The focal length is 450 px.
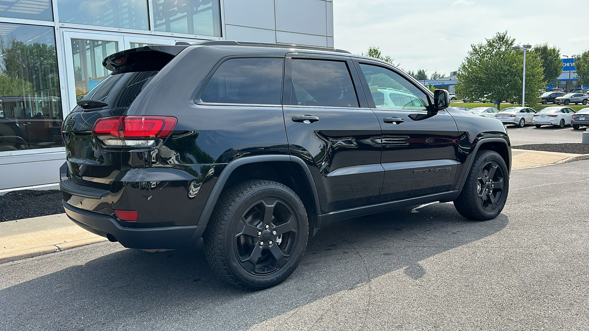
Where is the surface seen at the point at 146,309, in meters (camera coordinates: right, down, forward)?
(-1.05, 1.02, 3.16)

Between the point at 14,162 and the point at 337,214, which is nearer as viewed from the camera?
the point at 337,214

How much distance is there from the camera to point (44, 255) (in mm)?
4641

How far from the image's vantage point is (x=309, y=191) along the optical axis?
12.0 feet

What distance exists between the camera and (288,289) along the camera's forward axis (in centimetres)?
344

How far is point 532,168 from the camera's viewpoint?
1086 cm

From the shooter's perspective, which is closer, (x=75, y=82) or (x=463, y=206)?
(x=463, y=206)

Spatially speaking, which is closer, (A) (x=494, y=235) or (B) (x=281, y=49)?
(B) (x=281, y=49)

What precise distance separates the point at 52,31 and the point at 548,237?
27.4 ft

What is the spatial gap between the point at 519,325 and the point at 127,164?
267cm

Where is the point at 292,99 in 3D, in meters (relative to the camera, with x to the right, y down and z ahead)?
(-0.01, -0.53, 3.65)

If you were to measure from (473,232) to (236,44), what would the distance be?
3.24 meters

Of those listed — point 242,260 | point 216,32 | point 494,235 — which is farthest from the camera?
point 216,32

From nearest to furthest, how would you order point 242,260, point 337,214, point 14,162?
point 242,260 < point 337,214 < point 14,162

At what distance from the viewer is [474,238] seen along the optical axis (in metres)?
4.68

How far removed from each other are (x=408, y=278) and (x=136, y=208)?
214 centimetres

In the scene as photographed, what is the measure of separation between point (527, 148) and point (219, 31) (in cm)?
1127

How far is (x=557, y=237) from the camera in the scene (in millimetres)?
4664

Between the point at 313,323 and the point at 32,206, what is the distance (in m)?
5.46

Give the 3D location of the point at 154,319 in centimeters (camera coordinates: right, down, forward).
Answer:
(-94, 103, 300)

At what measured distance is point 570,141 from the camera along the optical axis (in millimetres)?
19984

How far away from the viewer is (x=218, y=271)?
322 cm

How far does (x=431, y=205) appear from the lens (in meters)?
6.48
